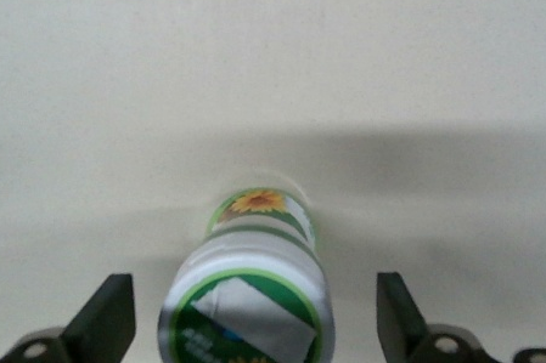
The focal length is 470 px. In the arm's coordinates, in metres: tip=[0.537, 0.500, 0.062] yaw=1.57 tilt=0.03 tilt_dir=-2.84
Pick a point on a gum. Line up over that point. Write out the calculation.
Gum: pixel (248, 316)
Going straight down, the gripper lands at: (257, 281)
Gap right in the picture ≈ -0.001 m
Gap up in the picture ≈ -0.002 m
Picture right, in the arm's axes = (cos(yaw), sin(yaw)) = (cos(1.57), sin(1.57)) = (0.001, 1.000)
Picture up, in the arm's axes = (-sin(yaw), cos(yaw)) = (-1.000, 0.001)
Move = gap right · picture right + gap up · picture up = -0.001 · (0.001, 1.000) + (-0.002) · (-1.000, 0.001) = (0.002, -0.001) m
New position = tip + move = (0.537, 0.500) + (0.002, -0.001) = (0.539, 0.499) m
Length of the move = √(0.002² + (-0.001)²) = 0.002 m
Already lined up (within 0.02 m)? 0.002 < 0.02, so yes
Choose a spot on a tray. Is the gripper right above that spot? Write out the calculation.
Tray: pixel (38, 72)
Going straight down, the gripper lands at: (257, 281)
Gap right in the picture ≈ -0.105 m
Gap up in the picture ≈ 0.072 m
Picture right, in the arm's axes = (cos(yaw), sin(yaw)) = (cos(1.57), sin(1.57)) = (0.001, 1.000)
Picture up, in the arm's axes = (-sin(yaw), cos(yaw)) = (-1.000, 0.001)
Move = gap right · picture right + gap up · picture up = -0.105 · (0.001, 1.000) + 0.072 · (-1.000, 0.001) = (-0.072, -0.105) m
New position = tip + move = (0.537, 0.500) + (-0.072, -0.105) = (0.465, 0.395) m
Length of the move = √((-0.072)² + (-0.105)²) = 0.127 m
Lined up (within 0.02 m)? 0.127 ≥ 0.02, so no
